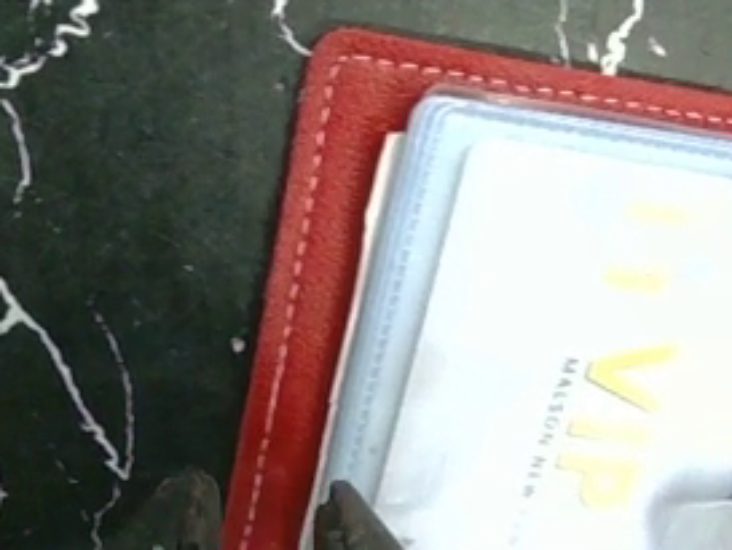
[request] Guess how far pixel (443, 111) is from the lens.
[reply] 144 millimetres.
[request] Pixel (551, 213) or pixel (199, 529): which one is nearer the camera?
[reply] Pixel (199, 529).
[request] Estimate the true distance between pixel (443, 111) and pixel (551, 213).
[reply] 20 millimetres.
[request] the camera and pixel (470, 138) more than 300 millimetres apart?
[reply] No.
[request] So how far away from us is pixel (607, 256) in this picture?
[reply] 154 millimetres.
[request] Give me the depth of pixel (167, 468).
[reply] 168 millimetres.
